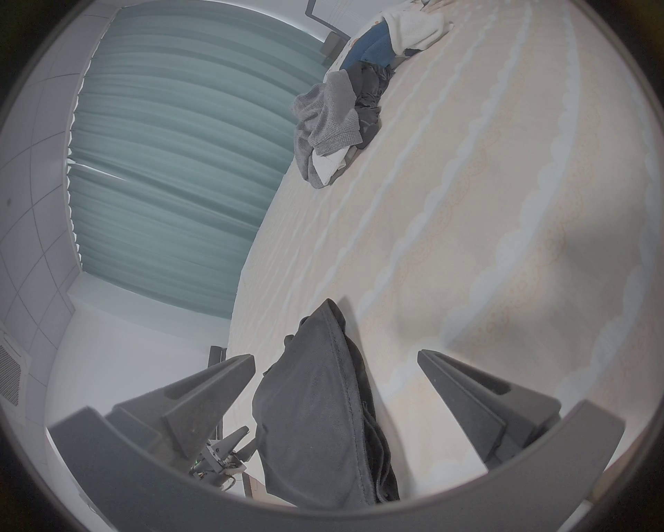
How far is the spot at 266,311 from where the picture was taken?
44.8 centimeters

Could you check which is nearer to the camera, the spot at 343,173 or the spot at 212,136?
the spot at 343,173

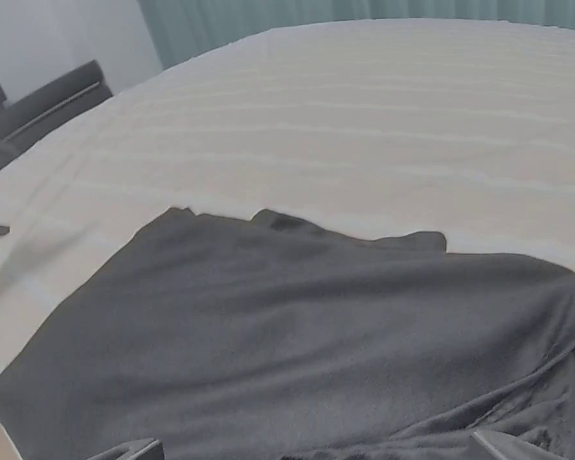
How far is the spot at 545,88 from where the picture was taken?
38.6 centimeters

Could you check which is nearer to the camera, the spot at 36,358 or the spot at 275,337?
the spot at 275,337

